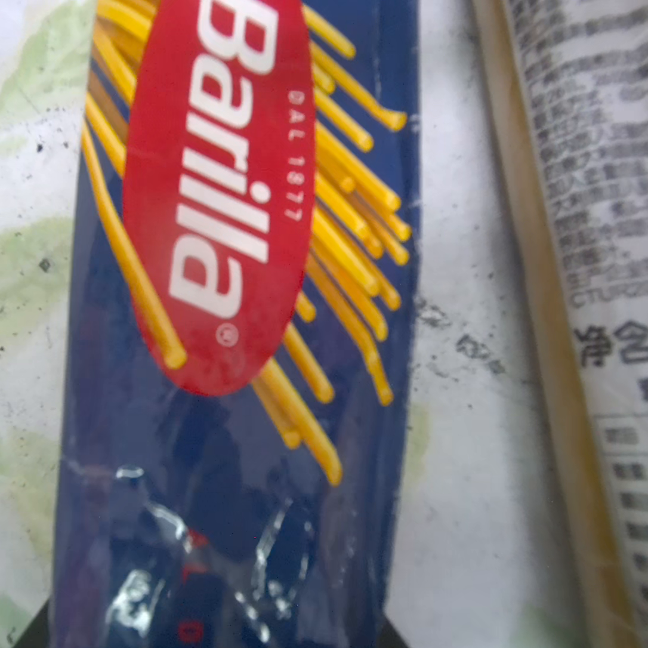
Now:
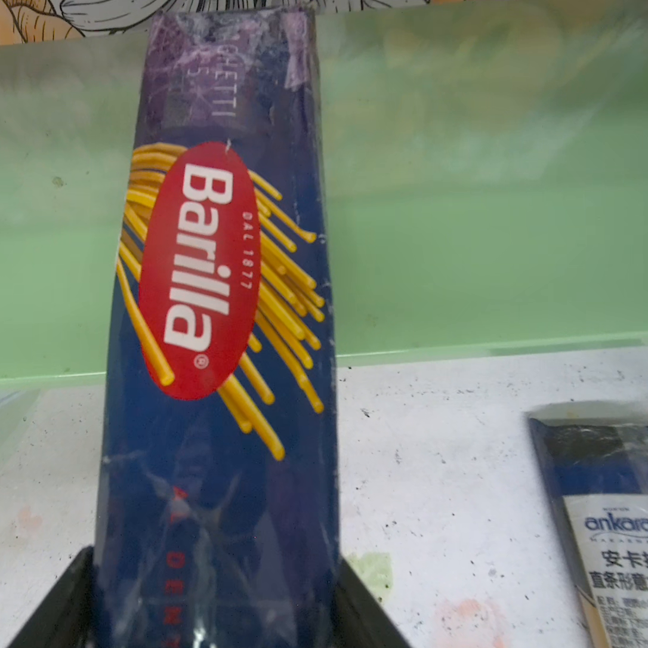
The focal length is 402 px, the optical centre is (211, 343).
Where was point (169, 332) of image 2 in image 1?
moved
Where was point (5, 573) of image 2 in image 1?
out of view
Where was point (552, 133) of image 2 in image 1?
out of view
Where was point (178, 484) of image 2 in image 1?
moved
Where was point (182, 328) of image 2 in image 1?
moved
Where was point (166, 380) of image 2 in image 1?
moved
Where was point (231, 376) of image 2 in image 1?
moved
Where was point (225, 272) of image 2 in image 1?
moved
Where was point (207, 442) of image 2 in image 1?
moved
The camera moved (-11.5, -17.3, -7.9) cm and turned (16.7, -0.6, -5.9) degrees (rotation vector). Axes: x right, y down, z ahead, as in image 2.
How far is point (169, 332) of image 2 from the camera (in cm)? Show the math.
Match in image 1: it moved, so can't triangulate
Depth by eye ≈ 8.8 cm
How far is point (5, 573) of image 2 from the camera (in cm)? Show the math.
Match in image 1: out of view, so can't triangulate
Depth by eye ≈ 23.5 cm
